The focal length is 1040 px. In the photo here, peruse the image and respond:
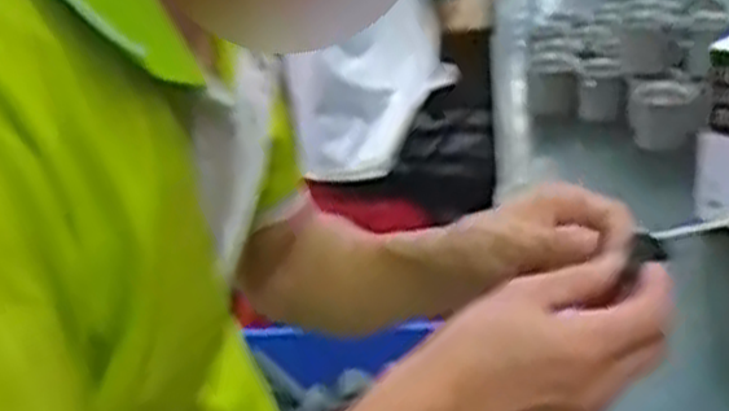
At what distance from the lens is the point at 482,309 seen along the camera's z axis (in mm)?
472

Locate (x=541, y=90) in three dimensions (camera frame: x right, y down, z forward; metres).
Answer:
(0.185, -0.120, 1.086)

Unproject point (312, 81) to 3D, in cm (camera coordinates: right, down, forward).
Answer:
(-6.8, -16.2, 135.5)

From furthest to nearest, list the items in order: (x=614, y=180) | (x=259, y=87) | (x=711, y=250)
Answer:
(x=614, y=180) → (x=711, y=250) → (x=259, y=87)

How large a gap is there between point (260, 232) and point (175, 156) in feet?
0.847

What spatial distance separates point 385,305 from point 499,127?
55.9 cm

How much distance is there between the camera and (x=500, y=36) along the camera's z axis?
4.349 ft

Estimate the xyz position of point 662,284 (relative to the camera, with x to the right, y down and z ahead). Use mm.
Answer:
(135, 36, 470)

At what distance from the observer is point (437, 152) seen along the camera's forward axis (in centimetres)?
148.3

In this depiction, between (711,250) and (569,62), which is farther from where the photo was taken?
(569,62)

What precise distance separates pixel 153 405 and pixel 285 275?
0.251 meters

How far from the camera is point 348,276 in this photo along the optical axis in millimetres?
695

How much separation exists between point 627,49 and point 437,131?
1.492 ft

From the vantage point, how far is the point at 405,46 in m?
1.440

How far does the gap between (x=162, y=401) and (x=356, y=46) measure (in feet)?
3.004

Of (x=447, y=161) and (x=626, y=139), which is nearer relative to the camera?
(x=626, y=139)

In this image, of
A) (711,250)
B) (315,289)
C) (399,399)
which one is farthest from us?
(711,250)

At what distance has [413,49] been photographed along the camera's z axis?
145.6 centimetres

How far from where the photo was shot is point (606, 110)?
106.8 centimetres

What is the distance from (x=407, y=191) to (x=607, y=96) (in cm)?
47.8

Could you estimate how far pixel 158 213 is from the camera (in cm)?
47.5

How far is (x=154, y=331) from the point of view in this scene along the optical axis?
49.5 centimetres

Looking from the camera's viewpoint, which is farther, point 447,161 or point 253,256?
point 447,161
